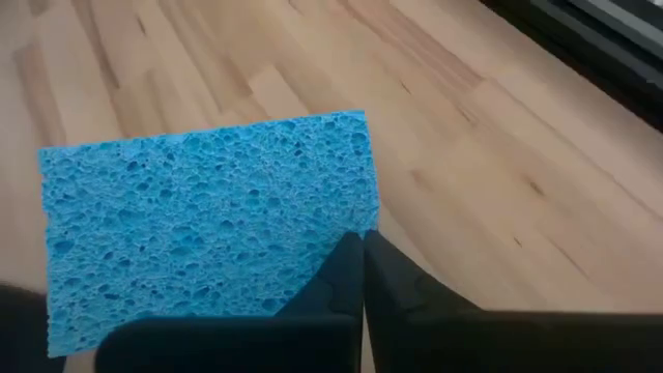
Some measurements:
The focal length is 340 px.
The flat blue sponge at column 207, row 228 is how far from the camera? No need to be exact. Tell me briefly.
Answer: That's 11 cm.
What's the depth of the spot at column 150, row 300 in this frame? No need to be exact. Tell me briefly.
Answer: I'd estimate 10 cm.
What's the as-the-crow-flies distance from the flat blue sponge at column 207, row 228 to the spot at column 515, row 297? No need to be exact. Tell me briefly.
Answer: Close to 14 cm.
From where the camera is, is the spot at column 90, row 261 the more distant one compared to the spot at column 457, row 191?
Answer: No
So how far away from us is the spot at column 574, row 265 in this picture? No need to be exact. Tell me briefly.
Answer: Around 15 cm.
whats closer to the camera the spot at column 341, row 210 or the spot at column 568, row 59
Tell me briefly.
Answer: Closer: the spot at column 341, row 210
